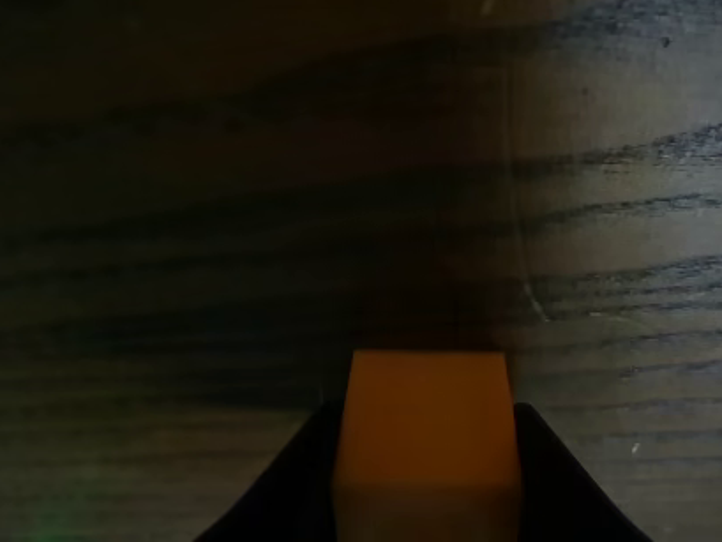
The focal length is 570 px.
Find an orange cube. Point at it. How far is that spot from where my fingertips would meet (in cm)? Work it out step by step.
Where the fingertips would meet: pixel (421, 437), depth ≈ 9.6 cm
Orange cube: pixel (426, 465), depth ≈ 7.6 cm
Forward = object depth - fingertip depth = 7.6 - 9.6 = -2.0 cm
Right of the fingertips ≈ 0.1 cm
Down from the fingertips ≈ -0.4 cm
Distance = √(forward² + right² + down²) = √((-2.0)² + 0.1² + (-0.4)²) = 2.0 cm
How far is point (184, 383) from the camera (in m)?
0.101
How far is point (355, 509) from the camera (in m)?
0.075
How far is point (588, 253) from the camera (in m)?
0.087
